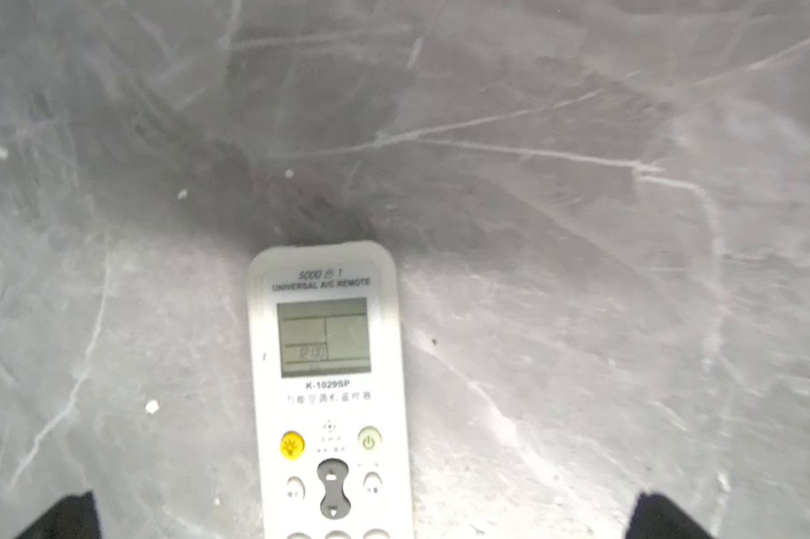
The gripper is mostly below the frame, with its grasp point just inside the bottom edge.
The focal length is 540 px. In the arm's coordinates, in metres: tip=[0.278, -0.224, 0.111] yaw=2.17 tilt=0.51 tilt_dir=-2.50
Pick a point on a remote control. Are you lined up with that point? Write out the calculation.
Remote control: at (331, 457)
Where the gripper would land: (371, 388)
Gap right in the picture ≈ -0.013 m
Gap up in the picture ≈ -0.021 m
Picture right, in the arm's axes = (cos(yaw), sin(yaw)) = (cos(2.17), sin(2.17)) = (-0.564, 0.826)
Picture up, in the arm's axes = (-sin(yaw), cos(yaw)) = (-0.826, -0.564)
Move = gap right × picture right + gap up × picture up = -0.013 × (-0.564, 0.826) + (-0.021) × (-0.826, -0.564) = (0.025, 0.001) m
Goal = tip + move = (0.278, -0.224) + (0.025, 0.001) = (0.303, -0.223) m
Distance to move = √(0.025² + 0.001²) = 0.025 m
Lined up (within 0.02 m)? 0.025 ≥ 0.02, so no
